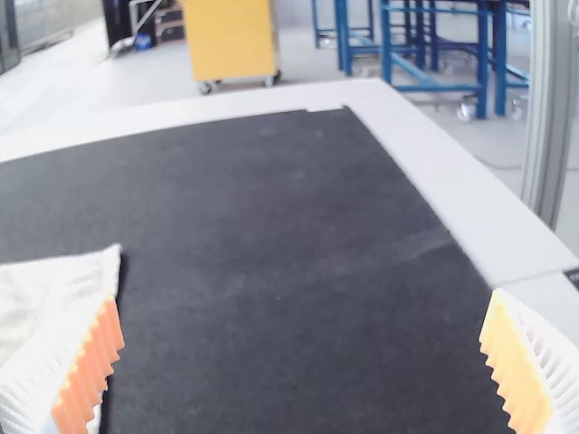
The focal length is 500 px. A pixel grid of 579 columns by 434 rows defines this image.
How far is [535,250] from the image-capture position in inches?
18.18

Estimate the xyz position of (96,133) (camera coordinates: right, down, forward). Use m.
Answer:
(-0.400, -0.189, 0.910)

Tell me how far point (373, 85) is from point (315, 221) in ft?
1.972

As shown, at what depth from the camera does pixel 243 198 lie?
600mm

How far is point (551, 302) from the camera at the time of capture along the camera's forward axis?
0.387 metres

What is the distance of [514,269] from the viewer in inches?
17.17

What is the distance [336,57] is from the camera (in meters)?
4.423

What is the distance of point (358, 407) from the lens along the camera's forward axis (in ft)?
1.042

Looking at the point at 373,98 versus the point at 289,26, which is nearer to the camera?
the point at 373,98

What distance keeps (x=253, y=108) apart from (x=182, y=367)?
0.668m

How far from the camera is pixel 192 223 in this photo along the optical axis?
0.555 metres

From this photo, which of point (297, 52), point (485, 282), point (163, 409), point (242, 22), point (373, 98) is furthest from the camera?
point (297, 52)

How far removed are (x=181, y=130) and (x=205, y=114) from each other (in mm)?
96

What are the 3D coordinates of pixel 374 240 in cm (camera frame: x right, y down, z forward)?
(7.8, 1.2, 49.9)

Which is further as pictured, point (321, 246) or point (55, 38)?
point (55, 38)

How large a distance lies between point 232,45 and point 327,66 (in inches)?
42.97

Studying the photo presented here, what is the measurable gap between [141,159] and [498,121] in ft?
8.737

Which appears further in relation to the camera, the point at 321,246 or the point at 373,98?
the point at 373,98

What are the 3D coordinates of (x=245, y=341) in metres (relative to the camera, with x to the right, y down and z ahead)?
(-0.040, 0.090, 0.384)

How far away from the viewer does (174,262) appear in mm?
487

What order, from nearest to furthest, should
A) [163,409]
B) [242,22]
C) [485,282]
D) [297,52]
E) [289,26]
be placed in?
1. [163,409]
2. [485,282]
3. [242,22]
4. [297,52]
5. [289,26]

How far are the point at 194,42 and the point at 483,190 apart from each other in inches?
125.71

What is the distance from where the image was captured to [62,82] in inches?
188.28
